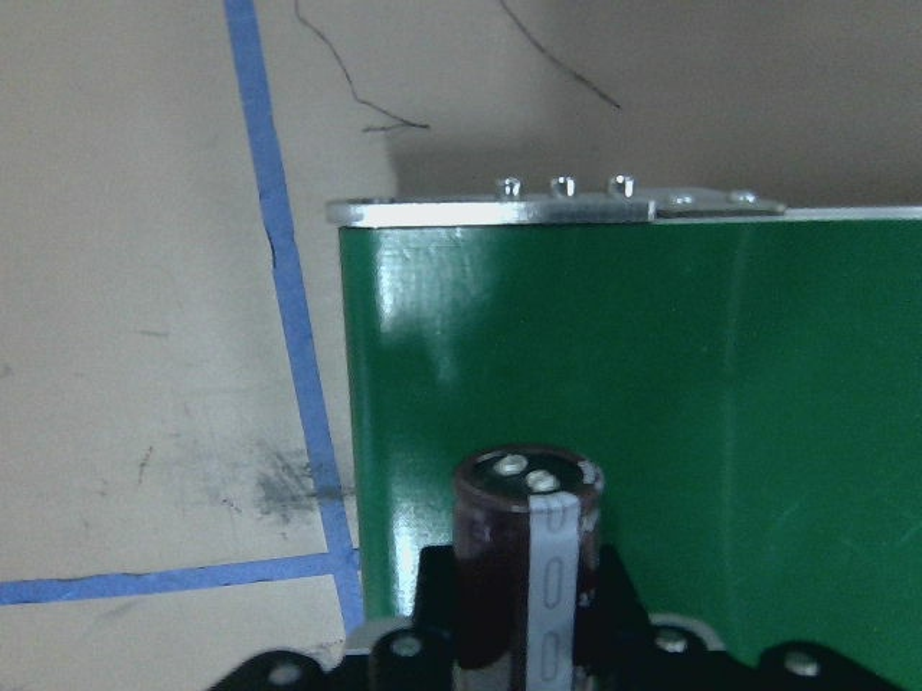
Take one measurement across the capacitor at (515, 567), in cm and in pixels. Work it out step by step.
Actual size: about 2.8 cm
Endpoints: (457, 567), (597, 567)
Apparent size = 597 - 457 = 140 px
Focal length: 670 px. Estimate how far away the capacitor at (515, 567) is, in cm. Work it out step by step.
Depth = focal length * actual size / apparent size = 670 * 2.8 / 140 = 13.4 cm
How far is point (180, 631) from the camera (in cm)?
28.1
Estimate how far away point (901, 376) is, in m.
0.177
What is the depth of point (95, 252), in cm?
23.8
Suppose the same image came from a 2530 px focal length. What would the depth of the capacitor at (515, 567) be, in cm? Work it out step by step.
Depth = focal length * actual size / apparent size = 2530 * 2.8 / 140 = 50.6 cm
